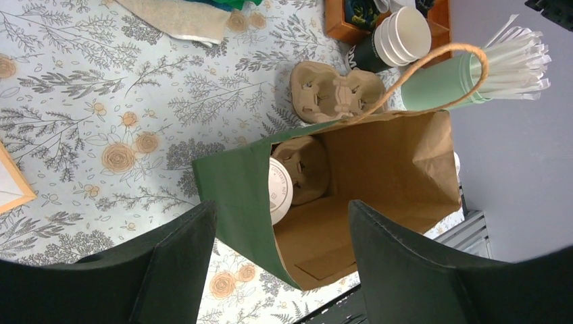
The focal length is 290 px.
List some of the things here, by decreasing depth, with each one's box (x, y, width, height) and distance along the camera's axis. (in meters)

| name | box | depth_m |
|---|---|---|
| brown wooden box | [325, 0, 127, 67] | 0.723 |
| green cup | [401, 53, 89, 58] | 0.576 |
| stacked paper cup | [345, 7, 87, 66] | 0.478 |
| beige cloth | [116, 0, 114, 46] | 0.429 |
| green paper bag | [193, 111, 268, 179] | 0.360 |
| wooden picture frame | [0, 144, 36, 69] | 0.332 |

